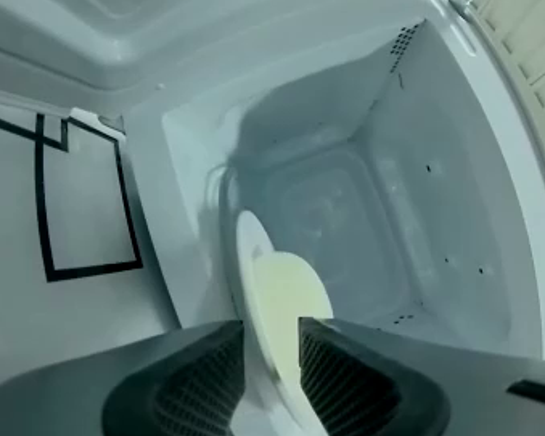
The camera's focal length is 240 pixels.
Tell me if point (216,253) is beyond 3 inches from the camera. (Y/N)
Y
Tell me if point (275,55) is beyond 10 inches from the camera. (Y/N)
N
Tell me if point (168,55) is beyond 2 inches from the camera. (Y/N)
Y
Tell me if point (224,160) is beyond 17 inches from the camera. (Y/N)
N
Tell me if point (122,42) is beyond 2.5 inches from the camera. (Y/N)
Y
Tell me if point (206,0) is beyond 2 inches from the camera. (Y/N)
Y
